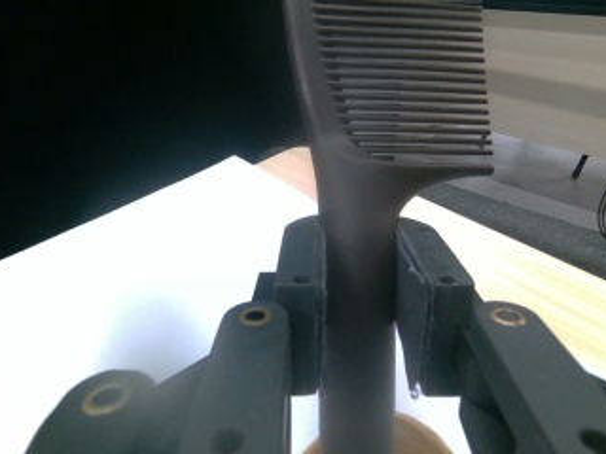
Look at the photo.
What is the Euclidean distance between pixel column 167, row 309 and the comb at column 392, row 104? 27.8 centimetres
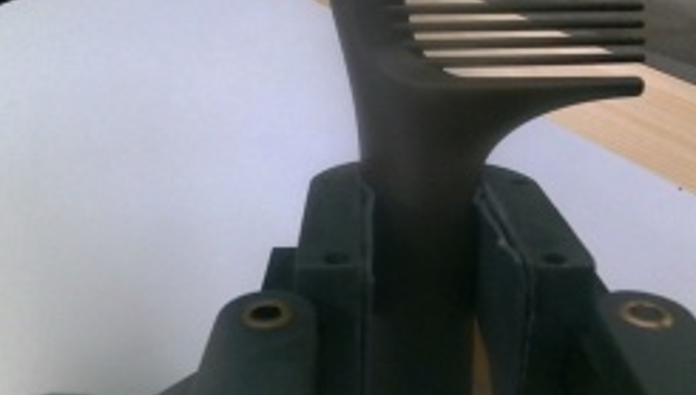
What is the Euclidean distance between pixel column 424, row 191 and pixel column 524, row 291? 2.0 centimetres
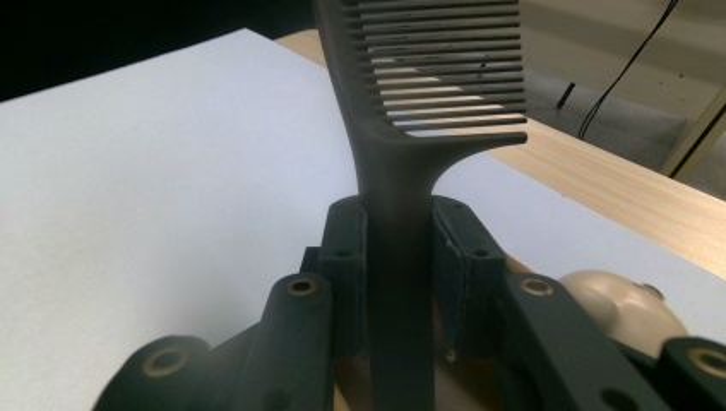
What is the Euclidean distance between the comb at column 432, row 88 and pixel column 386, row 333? 6.3 centimetres
